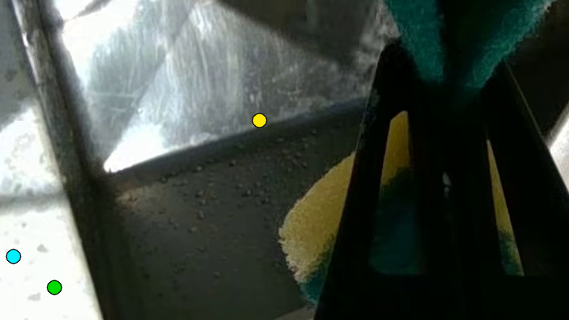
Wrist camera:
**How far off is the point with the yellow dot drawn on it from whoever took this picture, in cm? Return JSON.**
{"answer_cm": 53.1}

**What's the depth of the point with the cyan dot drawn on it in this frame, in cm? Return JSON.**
{"answer_cm": 27.6}

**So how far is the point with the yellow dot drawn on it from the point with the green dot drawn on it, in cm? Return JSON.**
{"answer_cm": 26.7}

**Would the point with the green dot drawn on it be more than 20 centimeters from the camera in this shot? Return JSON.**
{"answer": true}

